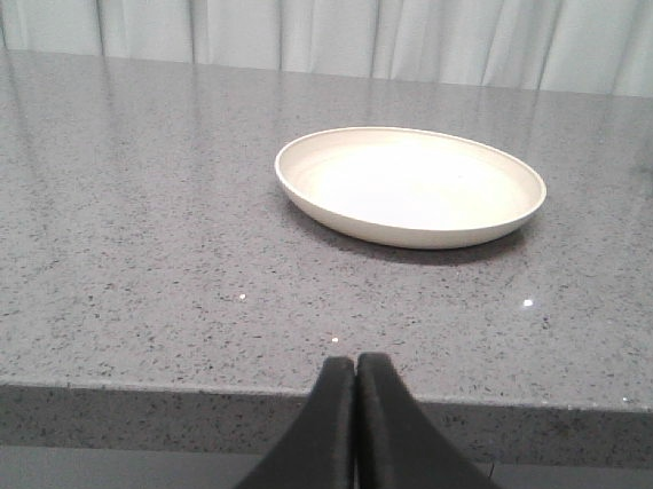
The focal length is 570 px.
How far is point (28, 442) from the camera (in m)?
0.26
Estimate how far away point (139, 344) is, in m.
0.27
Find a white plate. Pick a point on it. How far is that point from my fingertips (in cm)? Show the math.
Where the fingertips would meet: at (353, 393), depth ≈ 12.0 cm
White plate: at (406, 188), depth ≈ 44.7 cm
Forward = object depth - fingertip depth = 44.7 - 12.0 = 32.7 cm
Right of the fingertips ≈ 4.2 cm
Down from the fingertips ≈ -8.0 cm
Total distance = sqrt(forward^2 + right^2 + down^2) = sqrt(32.7^2 + 4.2^2 + (-8.0)^2) = 33.9 cm
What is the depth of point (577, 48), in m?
0.80
